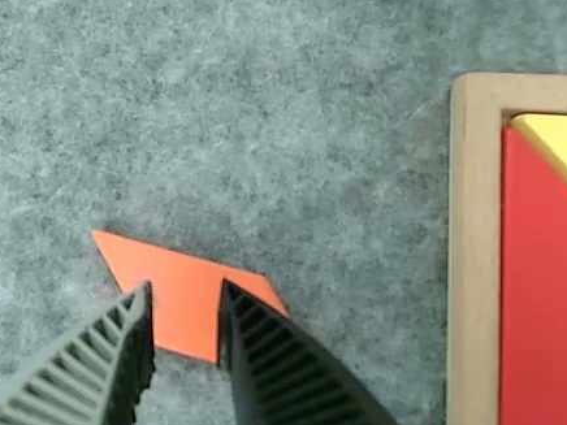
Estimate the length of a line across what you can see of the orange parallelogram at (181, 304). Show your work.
True span ≈ 2.4 cm
Edges: (169, 350), (195, 256)
Span in the image = √((195 - 169)² + (350 - 256)²) = 98 px
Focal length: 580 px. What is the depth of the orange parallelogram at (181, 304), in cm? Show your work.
Distance = focal length · true span / span in the image = 580 · 2.4 / 98 = 14.2 cm
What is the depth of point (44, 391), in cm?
9.3
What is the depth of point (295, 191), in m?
0.15
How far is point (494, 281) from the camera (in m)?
0.14
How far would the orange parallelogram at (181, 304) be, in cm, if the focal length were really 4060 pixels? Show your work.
Distance = focal length · true span / span in the image = 4060 · 2.4 / 98 = 99.4 cm
